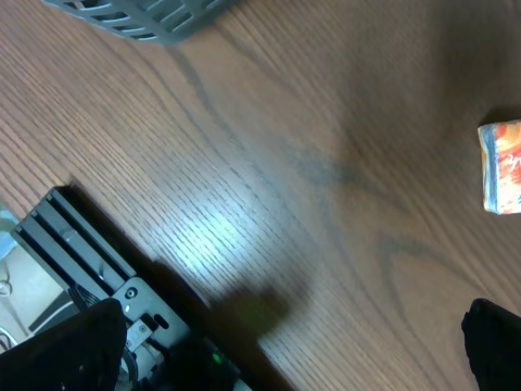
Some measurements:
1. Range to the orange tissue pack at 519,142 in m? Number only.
0.271
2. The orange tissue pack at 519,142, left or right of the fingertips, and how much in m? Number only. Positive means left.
-0.177
